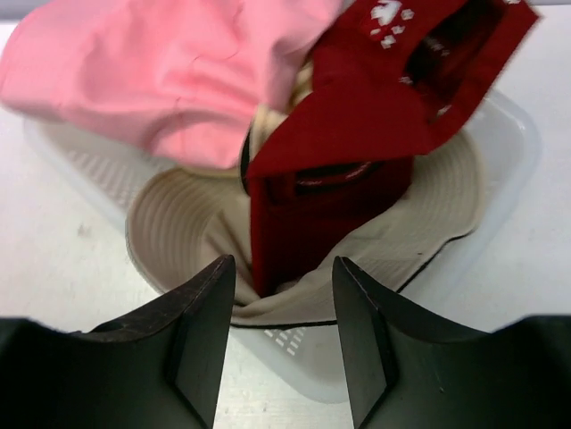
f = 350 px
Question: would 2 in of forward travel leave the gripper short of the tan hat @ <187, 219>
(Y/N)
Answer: Y

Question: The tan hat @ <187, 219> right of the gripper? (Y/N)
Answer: N

